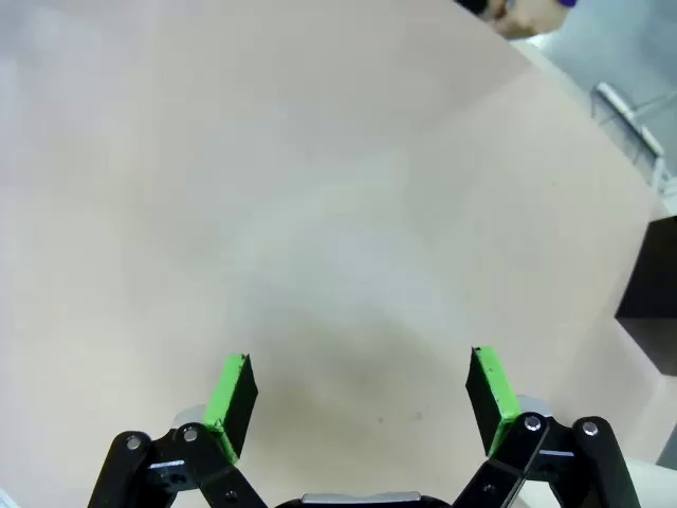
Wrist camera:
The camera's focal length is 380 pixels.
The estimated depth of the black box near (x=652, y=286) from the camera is 25.2 cm.
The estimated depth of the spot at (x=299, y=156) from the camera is 25.7 cm.
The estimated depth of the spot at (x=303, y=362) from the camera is 24.4 cm.
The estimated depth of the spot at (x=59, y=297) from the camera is 22.7 cm.
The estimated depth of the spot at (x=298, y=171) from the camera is 25.6 cm.
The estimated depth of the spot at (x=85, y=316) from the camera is 22.9 cm.
